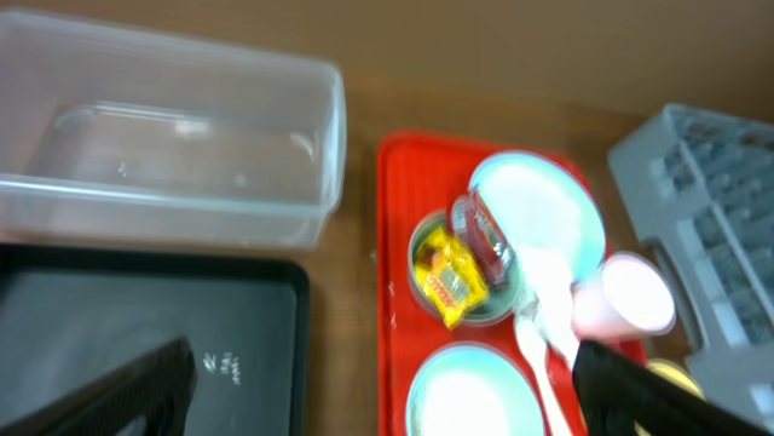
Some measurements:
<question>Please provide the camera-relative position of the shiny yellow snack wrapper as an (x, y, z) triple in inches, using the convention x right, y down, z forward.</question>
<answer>2.3, 2.2, 14.4</answer>
